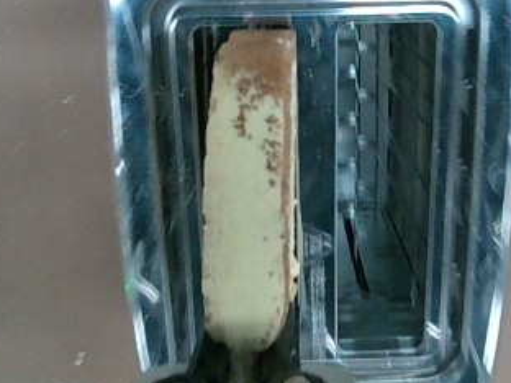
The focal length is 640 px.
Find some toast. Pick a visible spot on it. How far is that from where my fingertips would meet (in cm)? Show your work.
Where the fingertips would meet: at (252, 336), depth ≈ 16.4 cm
Toast: at (254, 184), depth ≈ 13.0 cm
Ahead = object depth - fingertip depth = 13.0 - 16.4 = -3.4 cm
Right of the fingertips ≈ 0.3 cm
Down from the fingertips ≈ -4.4 cm
Total distance = sqrt(ahead^2 + right^2 + down^2) = sqrt((-3.4)^2 + 0.3^2 + (-4.4)^2) = 5.6 cm
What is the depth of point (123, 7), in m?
0.22
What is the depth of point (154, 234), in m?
0.24
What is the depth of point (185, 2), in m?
0.22
